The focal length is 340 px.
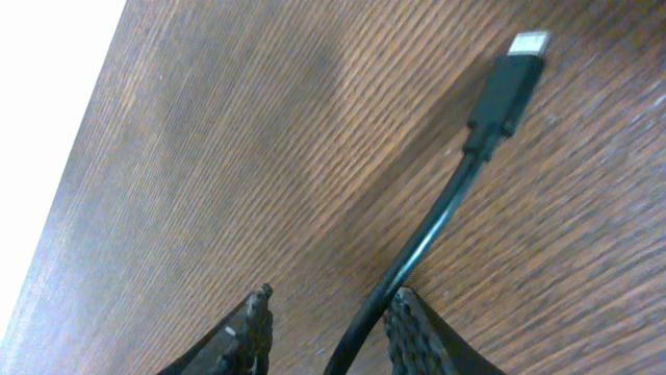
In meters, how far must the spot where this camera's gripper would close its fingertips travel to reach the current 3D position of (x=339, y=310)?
0.02

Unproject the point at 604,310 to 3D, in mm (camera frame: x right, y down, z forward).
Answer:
(65, 29, 79)

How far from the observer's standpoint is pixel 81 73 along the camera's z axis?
0.577 feet

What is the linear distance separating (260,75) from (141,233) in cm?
10.8

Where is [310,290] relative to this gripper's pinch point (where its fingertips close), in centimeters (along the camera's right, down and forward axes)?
(-0.7, 0.2, 2.7)

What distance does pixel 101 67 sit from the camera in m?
0.18

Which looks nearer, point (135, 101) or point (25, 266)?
point (135, 101)

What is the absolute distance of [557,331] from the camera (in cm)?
8.4

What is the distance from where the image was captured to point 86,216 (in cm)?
20.1

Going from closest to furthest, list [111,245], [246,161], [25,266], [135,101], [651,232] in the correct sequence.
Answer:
[651,232] → [246,161] → [135,101] → [111,245] → [25,266]

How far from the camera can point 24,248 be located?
23.6cm

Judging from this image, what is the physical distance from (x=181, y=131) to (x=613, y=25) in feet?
0.49

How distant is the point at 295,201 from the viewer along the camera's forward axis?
12.2 cm

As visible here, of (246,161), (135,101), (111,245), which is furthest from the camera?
(111,245)

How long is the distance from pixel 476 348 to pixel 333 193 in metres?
0.06

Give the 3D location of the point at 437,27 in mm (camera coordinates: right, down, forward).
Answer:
(30, -44, 93)

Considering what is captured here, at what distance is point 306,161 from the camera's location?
118 mm

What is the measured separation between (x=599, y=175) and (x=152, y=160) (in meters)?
0.17

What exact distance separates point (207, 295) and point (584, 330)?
0.446ft

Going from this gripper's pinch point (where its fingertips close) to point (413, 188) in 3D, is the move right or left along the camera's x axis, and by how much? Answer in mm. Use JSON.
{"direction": "right", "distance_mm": 25}

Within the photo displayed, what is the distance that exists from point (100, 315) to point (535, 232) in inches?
9.17

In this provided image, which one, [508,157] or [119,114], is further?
[119,114]

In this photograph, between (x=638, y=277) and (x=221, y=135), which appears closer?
(x=638, y=277)

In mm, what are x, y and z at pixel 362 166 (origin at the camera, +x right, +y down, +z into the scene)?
(10, -7, 108)

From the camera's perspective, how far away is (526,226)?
86 millimetres

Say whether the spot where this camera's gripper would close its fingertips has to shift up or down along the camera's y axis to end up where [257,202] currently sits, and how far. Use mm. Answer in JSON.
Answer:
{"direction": "up", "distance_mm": 29}

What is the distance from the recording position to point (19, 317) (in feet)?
0.87
